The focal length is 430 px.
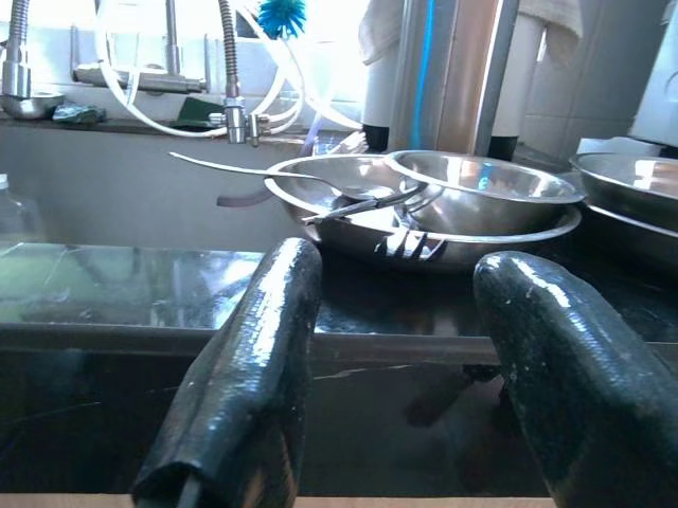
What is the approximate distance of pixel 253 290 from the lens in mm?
75

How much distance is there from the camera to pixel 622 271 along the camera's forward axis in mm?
250

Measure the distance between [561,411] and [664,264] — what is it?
234mm

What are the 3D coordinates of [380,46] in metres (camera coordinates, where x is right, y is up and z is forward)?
(0.048, 0.240, 0.502)

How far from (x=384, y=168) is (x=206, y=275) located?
204mm

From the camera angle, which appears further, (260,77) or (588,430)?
(260,77)

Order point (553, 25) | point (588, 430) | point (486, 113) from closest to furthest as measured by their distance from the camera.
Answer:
1. point (588, 430)
2. point (486, 113)
3. point (553, 25)

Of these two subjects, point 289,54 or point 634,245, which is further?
point 289,54

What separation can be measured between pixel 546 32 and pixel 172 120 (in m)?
0.514

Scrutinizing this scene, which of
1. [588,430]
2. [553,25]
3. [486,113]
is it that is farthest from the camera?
[553,25]

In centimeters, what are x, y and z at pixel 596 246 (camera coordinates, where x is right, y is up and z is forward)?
(16.5, 0.2, 27.2)

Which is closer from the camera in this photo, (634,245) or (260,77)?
(634,245)

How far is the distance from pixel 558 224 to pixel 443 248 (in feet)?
0.272

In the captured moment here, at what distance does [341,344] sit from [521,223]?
133 millimetres

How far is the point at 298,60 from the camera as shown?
0.536 metres

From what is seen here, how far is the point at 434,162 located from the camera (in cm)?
31.8

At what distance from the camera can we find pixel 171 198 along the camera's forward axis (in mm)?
638

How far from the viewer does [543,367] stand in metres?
0.070

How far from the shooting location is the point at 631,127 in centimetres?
53.4

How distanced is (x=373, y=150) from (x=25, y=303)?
0.415 m

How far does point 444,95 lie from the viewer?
41.9cm

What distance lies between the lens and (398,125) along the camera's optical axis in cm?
45.0

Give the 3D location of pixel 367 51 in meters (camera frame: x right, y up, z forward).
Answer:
(0.032, 0.236, 0.508)
